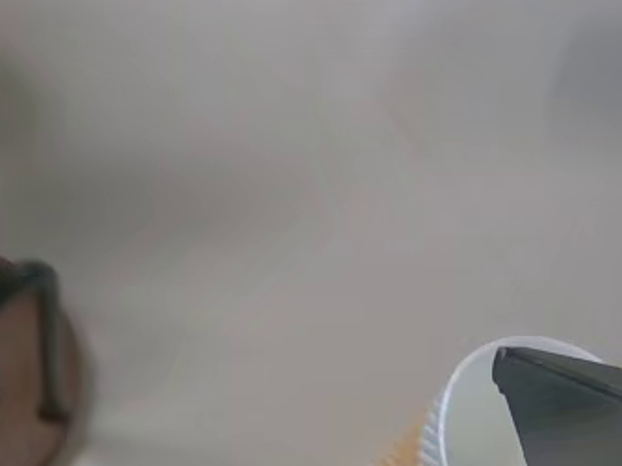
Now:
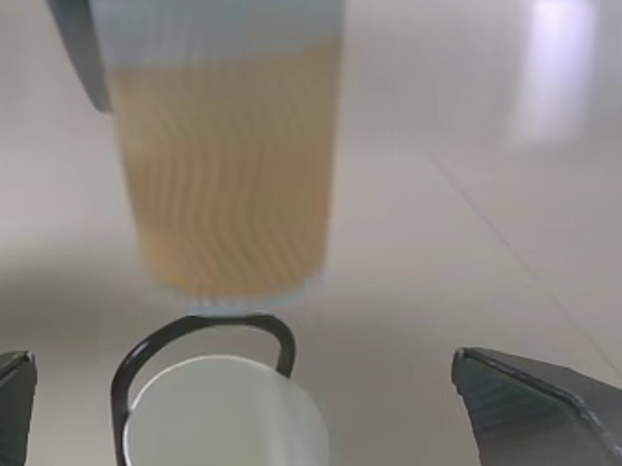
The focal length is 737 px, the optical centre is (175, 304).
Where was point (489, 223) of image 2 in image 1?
[283, 18]
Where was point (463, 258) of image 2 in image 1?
[252, 59]
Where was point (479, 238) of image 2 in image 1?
[271, 35]
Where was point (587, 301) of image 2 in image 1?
[380, 106]
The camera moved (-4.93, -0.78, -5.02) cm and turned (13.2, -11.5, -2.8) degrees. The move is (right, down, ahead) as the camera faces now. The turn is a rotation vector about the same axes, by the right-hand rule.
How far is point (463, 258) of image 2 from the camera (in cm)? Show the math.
Same point in image 1: (252, 59)
Lens distortion: small
With the camera's turn undone = (252, 59) rotated by (-13.2, 11.5, 2.8) degrees = (408, 239)
Disparity in x = 408 − 463 = -55 px
Pixels from centre = 408 − 175 = 233 px
Depth = (focal length × move right − pixels from centre × move ahead) ÷ disparity = (737 × (-4.93) − 233 × (-5.02)) ÷ (-55) = (-3633.41 − (-1169.66)) ÷ (-55) = -2463.75 ÷ (-55) = 44.8 cm
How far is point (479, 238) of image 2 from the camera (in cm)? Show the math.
Same point in image 1: (271, 35)
Lens distortion: small
With the camera's turn undone = (271, 35) rotated by (-13.2, 11.5, 2.8) degrees = (427, 216)
Disparity in x = 427 − 479 = -52 px
Pixels from centre = 427 − 175 = 252 px
Depth = (focal length × move right − pixels from centre × move ahead) ÷ disparity = (737 × (-4.93) − 252 × (-5.02)) ÷ (-52) = (-3633.41 − (-1265.04)) ÷ (-52) = -2368.37 ÷ (-52) = 45.5 cm
